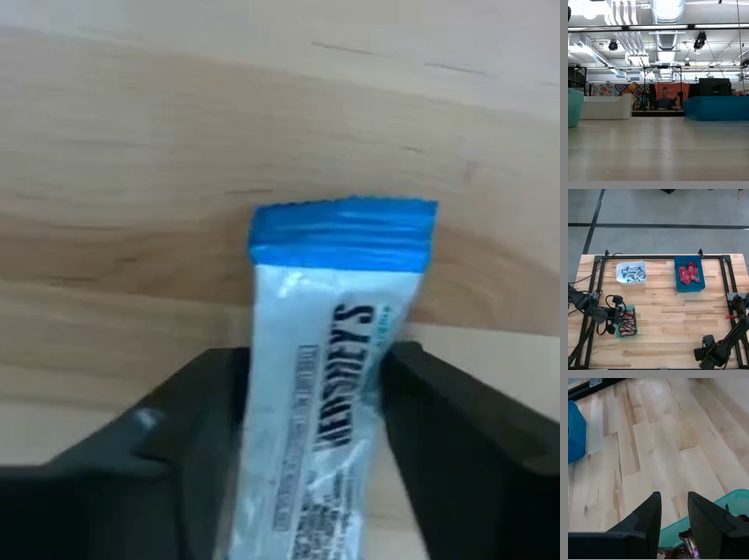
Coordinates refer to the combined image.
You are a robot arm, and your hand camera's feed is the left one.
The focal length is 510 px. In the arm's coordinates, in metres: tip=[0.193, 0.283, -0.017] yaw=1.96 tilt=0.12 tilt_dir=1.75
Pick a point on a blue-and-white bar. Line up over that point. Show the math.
Blue-and-white bar: pixel (324, 374)
Spot straight below the gripper: (320, 363)
Gap right in the picture ~ -0.004 m
Gap up in the picture ~ 0.010 m (as if seen from straight overhead; perspective puts the point's pixel below the landing spot)
Picture right, in the arm's axes = (cos(yaw), sin(yaw)) = (cos(1.96), sin(1.96)) = (-0.379, 0.925)
Picture up, in the arm's axes = (-sin(yaw), cos(yaw)) = (-0.925, -0.379)
Move = gap right * picture right + gap up * picture up = -0.004 * (-0.379, 0.925) + 0.010 * (-0.925, -0.379) = (-0.008, -0.007) m
Target = tip + move = (0.193, 0.283) + (-0.008, -0.007) = (0.185, 0.276) m
Distance to move = sqrt((-0.008)**2 + (-0.007)**2) = 0.011 m
Lined up before the move (within 0.02 m)? 0.011 < 0.02, so yes
